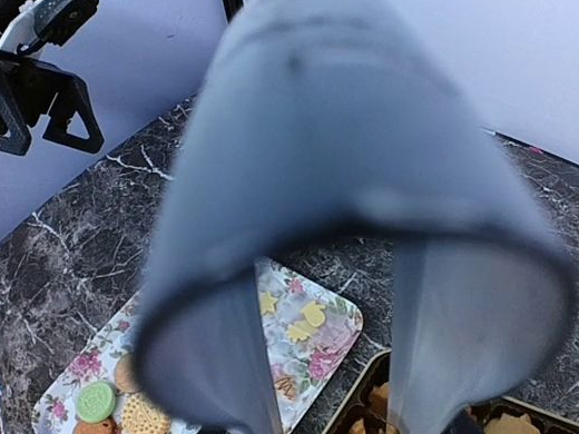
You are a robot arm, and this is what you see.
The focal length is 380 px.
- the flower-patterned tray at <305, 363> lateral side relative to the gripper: left
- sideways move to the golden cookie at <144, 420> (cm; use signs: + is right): -16.3
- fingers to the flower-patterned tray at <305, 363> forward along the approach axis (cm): 15.2
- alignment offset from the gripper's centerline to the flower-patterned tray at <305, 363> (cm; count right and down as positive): -2.8, 16.4
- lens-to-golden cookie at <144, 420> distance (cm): 25.6
